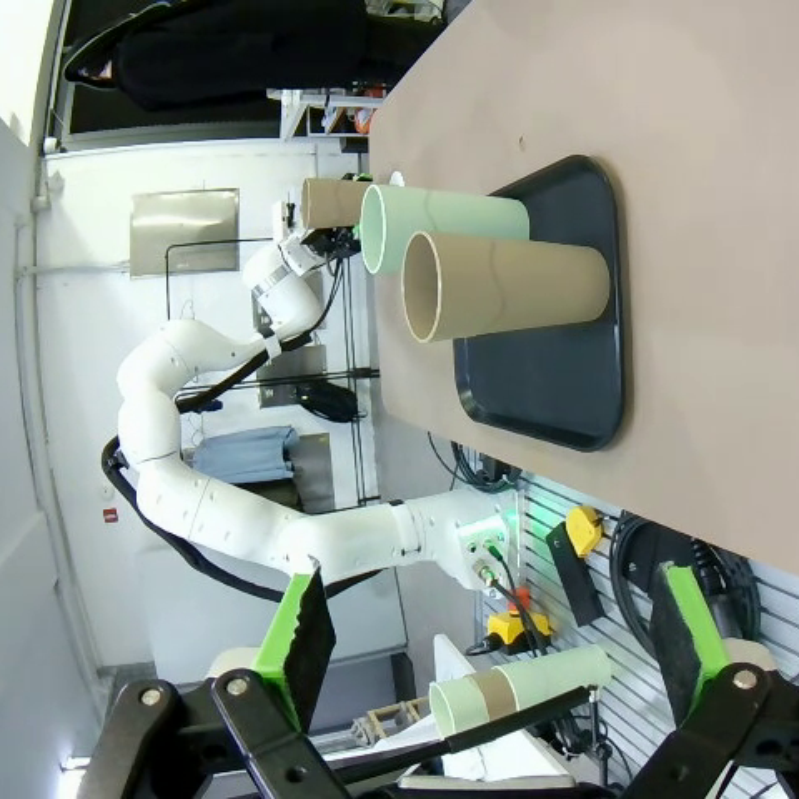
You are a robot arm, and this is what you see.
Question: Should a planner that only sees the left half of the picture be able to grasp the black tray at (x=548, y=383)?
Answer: No

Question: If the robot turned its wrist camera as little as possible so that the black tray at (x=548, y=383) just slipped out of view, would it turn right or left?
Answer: Left

